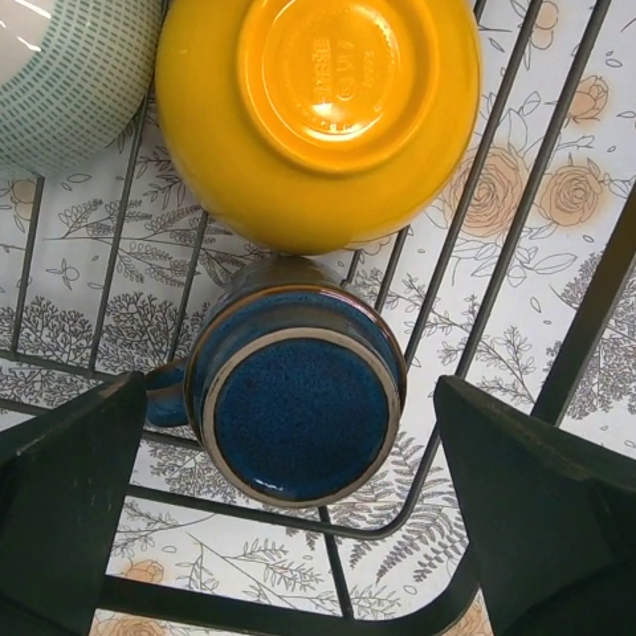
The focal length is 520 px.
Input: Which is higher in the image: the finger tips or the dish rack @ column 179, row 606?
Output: The finger tips are higher in the image.
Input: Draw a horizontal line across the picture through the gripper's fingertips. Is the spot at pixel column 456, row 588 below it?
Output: Yes.
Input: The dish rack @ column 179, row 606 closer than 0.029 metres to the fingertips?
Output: no
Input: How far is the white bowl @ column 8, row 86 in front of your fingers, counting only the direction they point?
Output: 0.055 metres or so.
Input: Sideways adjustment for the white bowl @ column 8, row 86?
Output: 0.076 metres to the left, roughly.
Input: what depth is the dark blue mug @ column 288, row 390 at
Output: About 0.130 metres from the camera.
